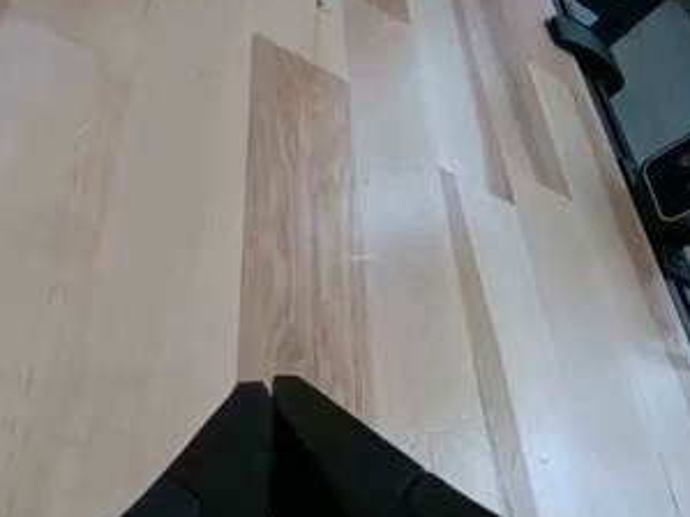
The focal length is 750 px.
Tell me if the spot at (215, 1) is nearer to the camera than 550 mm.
yes
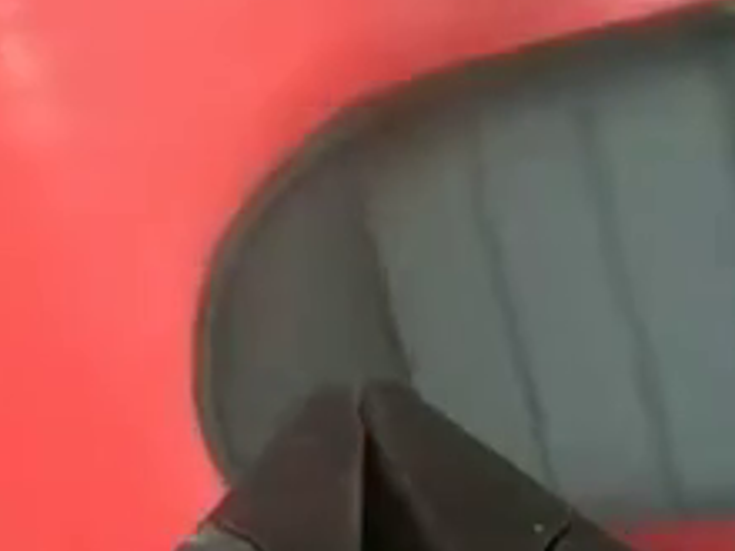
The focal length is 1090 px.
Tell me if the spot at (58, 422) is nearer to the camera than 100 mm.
no
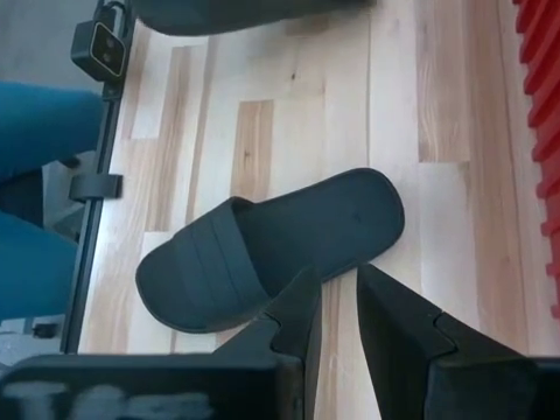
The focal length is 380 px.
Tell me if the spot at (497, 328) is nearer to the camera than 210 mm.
no
